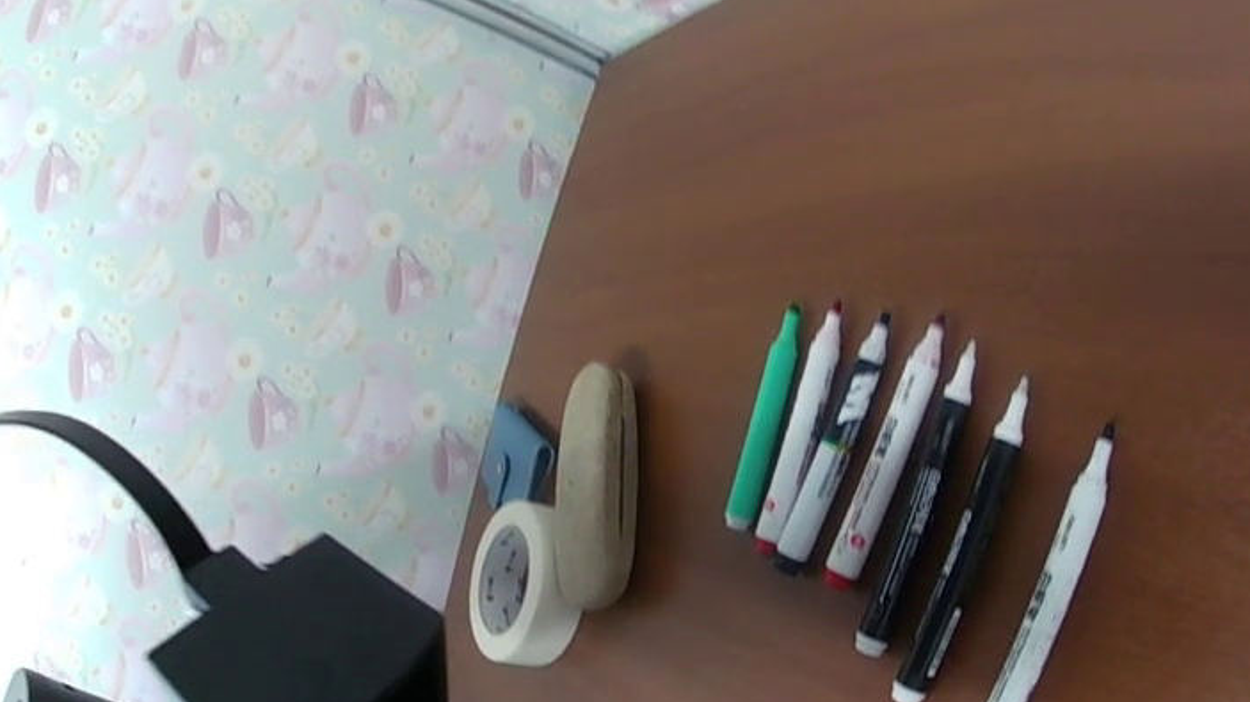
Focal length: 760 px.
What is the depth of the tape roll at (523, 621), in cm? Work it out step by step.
Real span: about 11.4 cm
Edges: (525, 502), (525, 665)
Span in pixels = 665 - 502 = 163 px
Depth = focal length * real span / span in pixels = 760 * 11.4 / 163 = 53.2 cm
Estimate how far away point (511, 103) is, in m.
0.73
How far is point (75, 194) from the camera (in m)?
0.50
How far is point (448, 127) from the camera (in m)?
0.69
